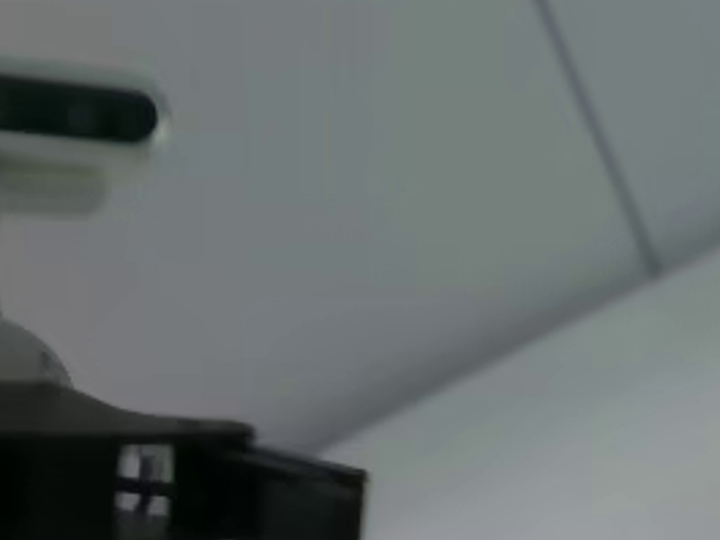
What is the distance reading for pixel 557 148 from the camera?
0.912 metres

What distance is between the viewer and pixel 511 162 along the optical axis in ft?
2.977

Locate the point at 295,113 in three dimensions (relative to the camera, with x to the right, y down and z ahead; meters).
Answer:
(-0.034, -0.083, 0.874)

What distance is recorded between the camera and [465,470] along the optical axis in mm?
795

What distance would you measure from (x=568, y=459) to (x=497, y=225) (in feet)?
0.639

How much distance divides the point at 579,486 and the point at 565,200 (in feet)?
0.783

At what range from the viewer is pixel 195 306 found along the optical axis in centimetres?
88.7

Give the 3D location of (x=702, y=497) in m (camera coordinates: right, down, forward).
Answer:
(0.136, 0.090, 0.663)

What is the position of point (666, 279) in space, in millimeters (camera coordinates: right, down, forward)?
(172, 6, 924)

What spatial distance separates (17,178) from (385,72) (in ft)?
1.303

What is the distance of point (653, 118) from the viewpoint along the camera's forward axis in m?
0.921

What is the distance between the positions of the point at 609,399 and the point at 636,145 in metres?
0.184

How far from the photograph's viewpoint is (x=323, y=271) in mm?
898

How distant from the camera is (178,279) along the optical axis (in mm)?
881

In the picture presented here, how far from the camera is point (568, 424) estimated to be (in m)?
0.792

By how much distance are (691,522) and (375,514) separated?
7.42 inches

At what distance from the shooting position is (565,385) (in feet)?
2.754

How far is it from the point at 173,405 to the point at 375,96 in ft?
0.645
